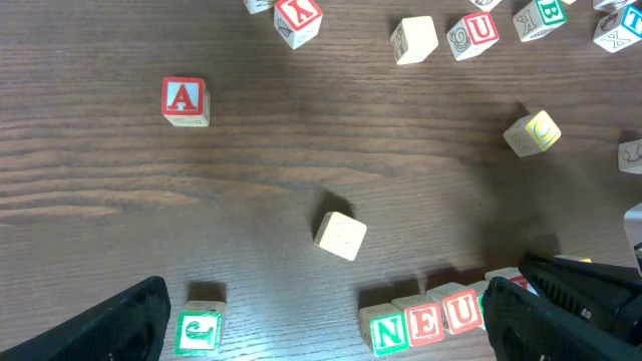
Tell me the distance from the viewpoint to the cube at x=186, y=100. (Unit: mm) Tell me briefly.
From where the picture was taken, the cube at x=186, y=100 is about 246 mm away.

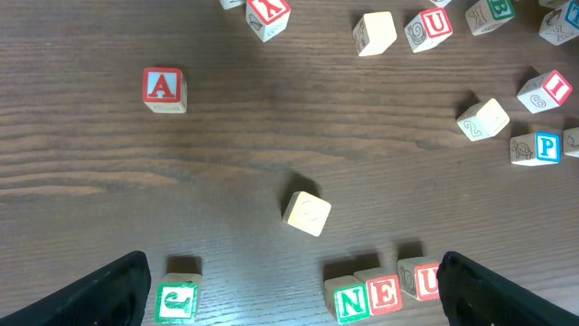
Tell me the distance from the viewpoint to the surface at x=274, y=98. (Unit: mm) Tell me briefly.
From where the picture was taken, the surface at x=274, y=98 is about 294 mm away.

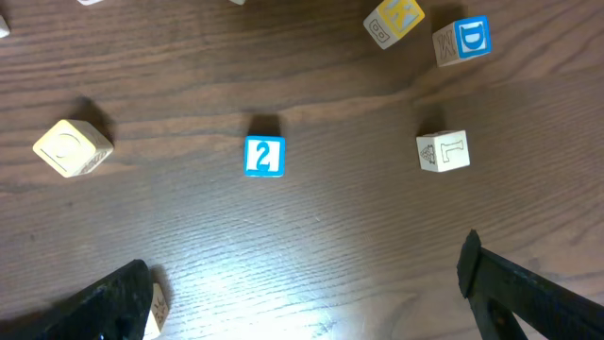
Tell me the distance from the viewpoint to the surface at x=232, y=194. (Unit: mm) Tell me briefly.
From where the picture was taken, the surface at x=232, y=194 is about 259 mm away.

